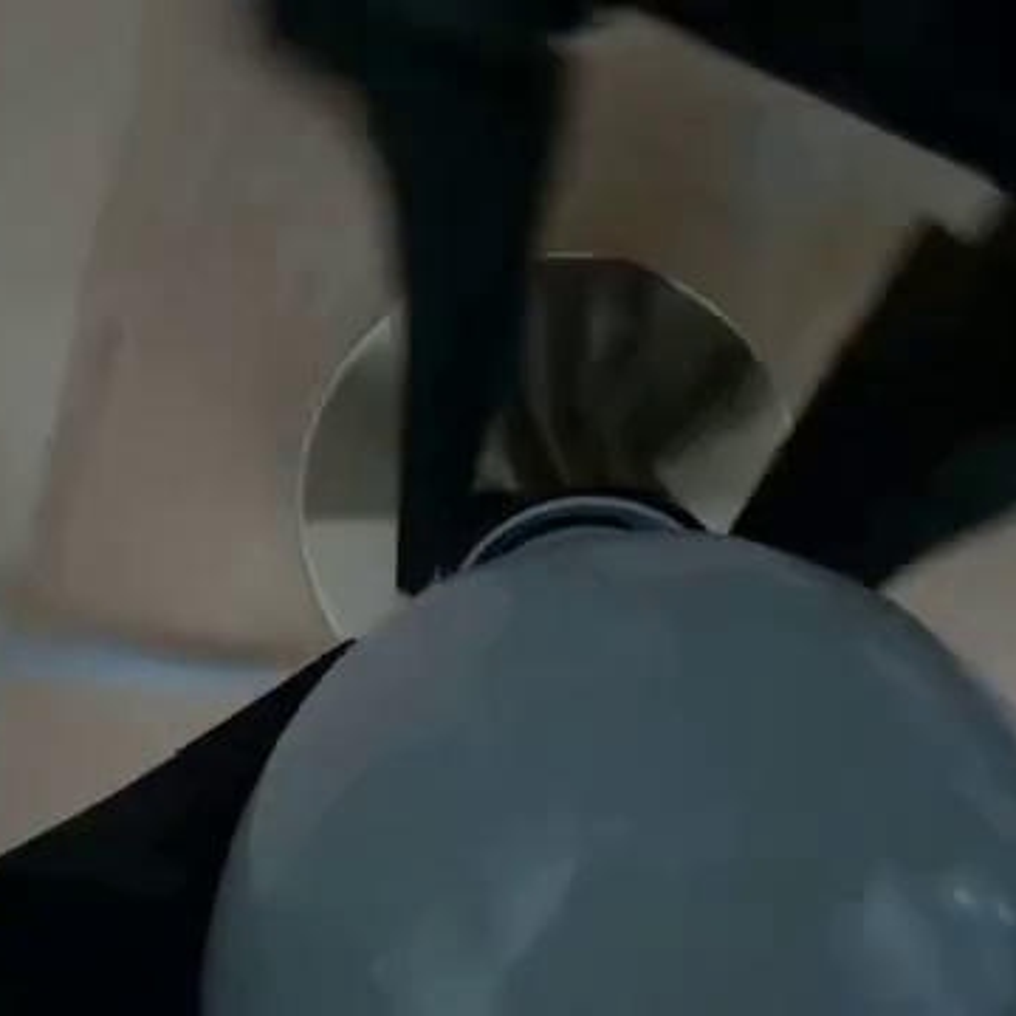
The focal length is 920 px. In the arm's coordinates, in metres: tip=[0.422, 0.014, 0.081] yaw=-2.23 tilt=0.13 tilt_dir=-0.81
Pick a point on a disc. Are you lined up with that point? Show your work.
Disc: pixel (531, 424)
Where the gripper would land: (555, 510)
Gap right in the image ≈ -0.005 m
Gap up in the image ≈ 0.019 m
Image right, in the arm's axes = (cos(yaw), sin(yaw)) = (cos(-2.23), sin(-2.23)) = (-0.612, -0.790)
Image up, in the arm's axes = (-sin(yaw), cos(yaw)) = (0.790, -0.612)
Move = gap right × image right + gap up × image up = -0.005 × (-0.612, -0.790) + 0.019 × (0.790, -0.612) = (0.018, -0.008) m
Goal = tip + move = (0.422, 0.014) + (0.018, -0.008) = (0.440, 0.006) m
Distance to move = √(0.018² + (-0.008)²) = 0.01970 m
Lined up (within 0.02 m)? 0.01970 < 0.02, so yes
